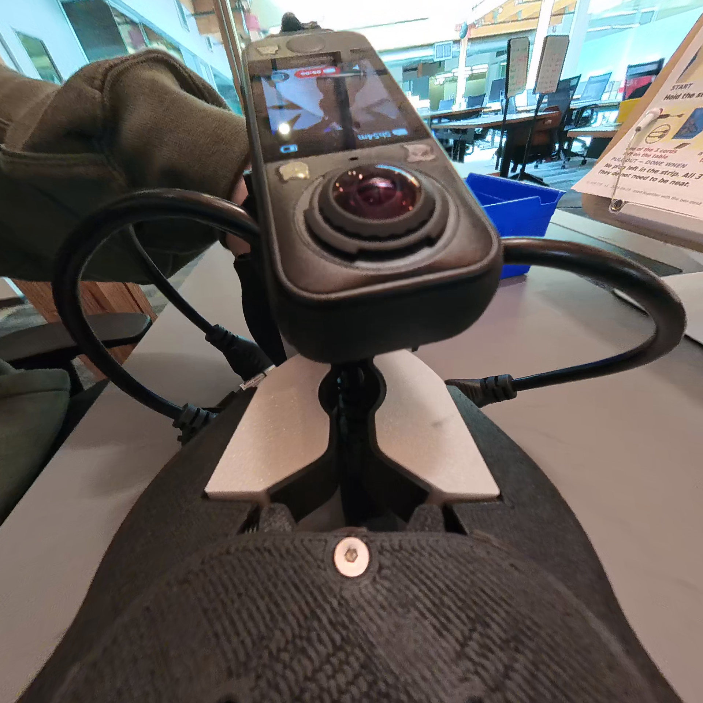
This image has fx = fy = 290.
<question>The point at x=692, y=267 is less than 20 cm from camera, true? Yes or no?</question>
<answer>No</answer>
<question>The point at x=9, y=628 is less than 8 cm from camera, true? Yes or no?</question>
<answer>No</answer>
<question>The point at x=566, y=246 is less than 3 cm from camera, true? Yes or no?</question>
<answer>No</answer>
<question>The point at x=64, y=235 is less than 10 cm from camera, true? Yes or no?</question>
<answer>No</answer>
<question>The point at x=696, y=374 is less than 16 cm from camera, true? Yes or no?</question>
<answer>No</answer>
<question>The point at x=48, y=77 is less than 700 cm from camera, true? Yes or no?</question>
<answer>Yes</answer>
